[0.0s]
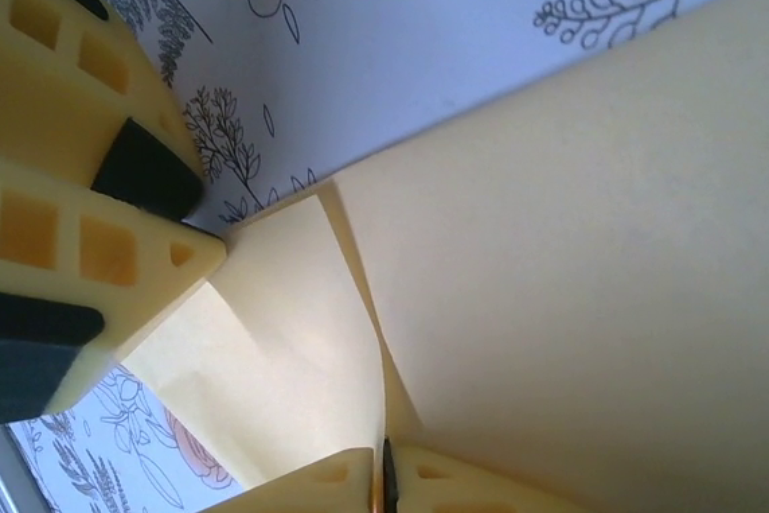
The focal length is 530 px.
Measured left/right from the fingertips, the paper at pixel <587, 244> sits 26 mm right.
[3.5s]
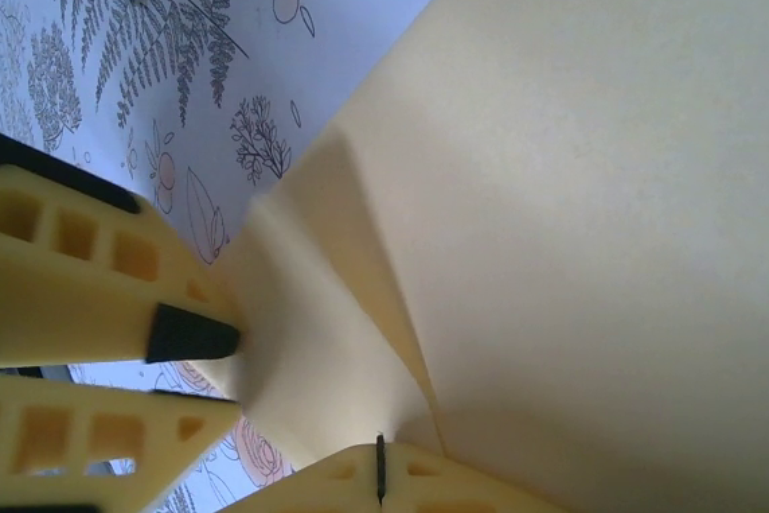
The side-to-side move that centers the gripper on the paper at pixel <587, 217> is 25 mm right.
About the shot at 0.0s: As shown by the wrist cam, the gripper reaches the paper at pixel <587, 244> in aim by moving up.
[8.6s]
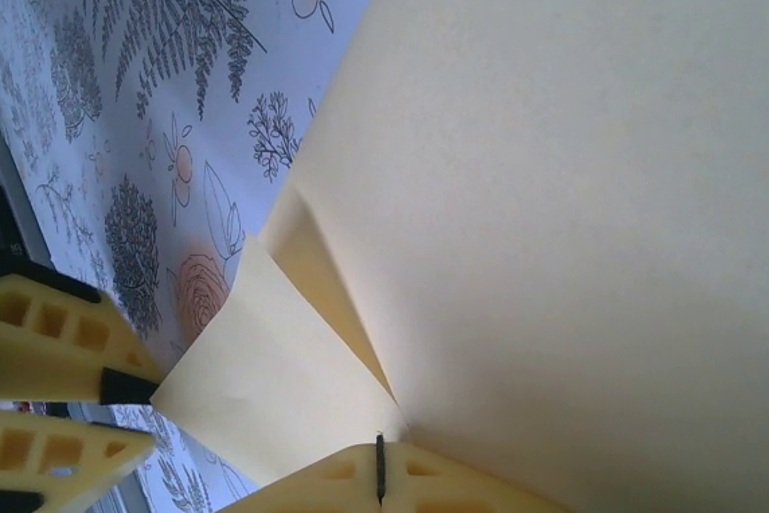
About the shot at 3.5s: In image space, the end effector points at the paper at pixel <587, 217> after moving up.
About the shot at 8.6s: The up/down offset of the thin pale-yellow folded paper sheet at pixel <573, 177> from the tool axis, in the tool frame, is 55 mm up.
